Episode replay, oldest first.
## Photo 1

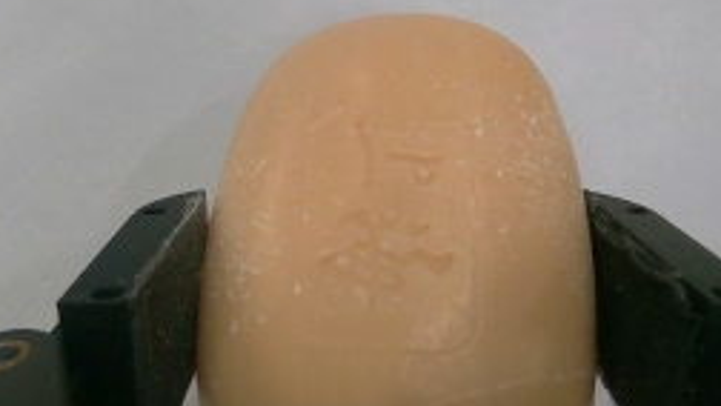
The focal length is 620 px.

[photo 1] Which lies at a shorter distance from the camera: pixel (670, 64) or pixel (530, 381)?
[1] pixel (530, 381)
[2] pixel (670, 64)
[1] pixel (530, 381)
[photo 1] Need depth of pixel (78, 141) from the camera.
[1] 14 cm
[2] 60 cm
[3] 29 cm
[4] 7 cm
[1] 14 cm
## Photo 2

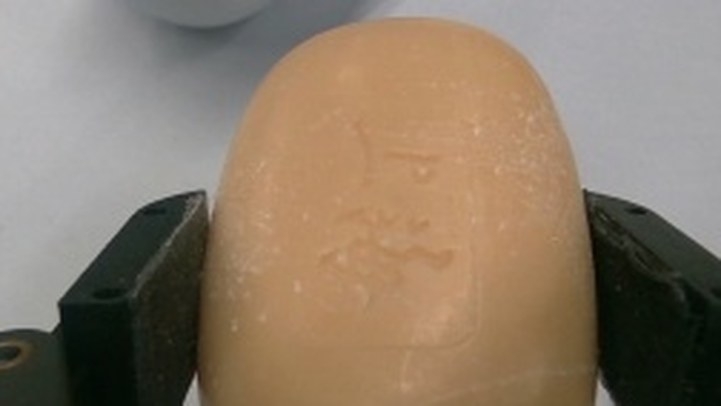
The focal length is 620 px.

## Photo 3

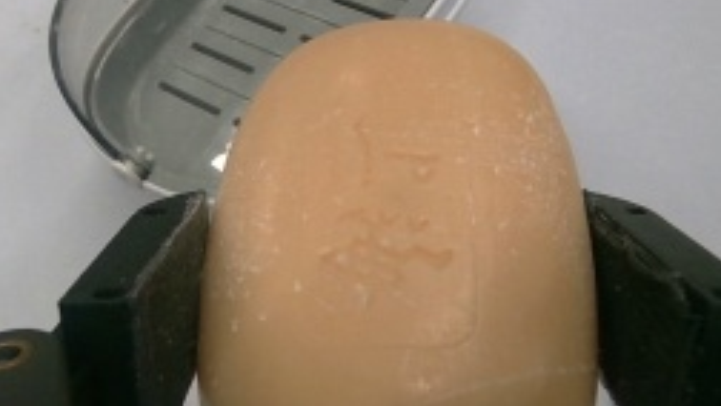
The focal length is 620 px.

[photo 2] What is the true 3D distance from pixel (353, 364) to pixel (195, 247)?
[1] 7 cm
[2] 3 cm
[2] 3 cm
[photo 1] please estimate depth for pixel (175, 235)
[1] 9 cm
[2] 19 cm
[1] 9 cm
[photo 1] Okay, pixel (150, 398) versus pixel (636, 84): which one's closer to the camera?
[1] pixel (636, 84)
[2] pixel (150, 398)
[2] pixel (150, 398)
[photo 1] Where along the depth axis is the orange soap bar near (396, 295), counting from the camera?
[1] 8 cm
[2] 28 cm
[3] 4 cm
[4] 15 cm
[1] 8 cm
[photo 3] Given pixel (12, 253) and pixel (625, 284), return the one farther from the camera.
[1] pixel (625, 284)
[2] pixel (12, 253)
[2] pixel (12, 253)
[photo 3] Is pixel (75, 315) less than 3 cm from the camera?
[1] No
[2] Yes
[1] No
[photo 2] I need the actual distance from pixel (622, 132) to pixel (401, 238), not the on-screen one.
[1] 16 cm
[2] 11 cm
[1] 16 cm
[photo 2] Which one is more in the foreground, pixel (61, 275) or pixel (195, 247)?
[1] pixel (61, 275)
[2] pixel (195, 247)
[2] pixel (195, 247)
